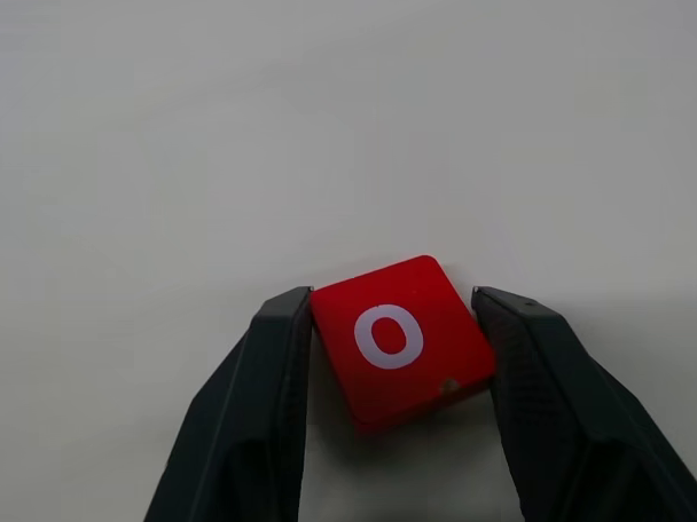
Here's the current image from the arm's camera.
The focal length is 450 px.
How far back from the lens is pixel (444, 411)?
Answer: 9.8 centimetres
How far is the red letter block @ (401, 340) from where the picture was taken?
Answer: 9.3 centimetres
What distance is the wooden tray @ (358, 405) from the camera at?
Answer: no wooden tray in this image
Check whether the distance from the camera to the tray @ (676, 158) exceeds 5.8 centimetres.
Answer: not in view
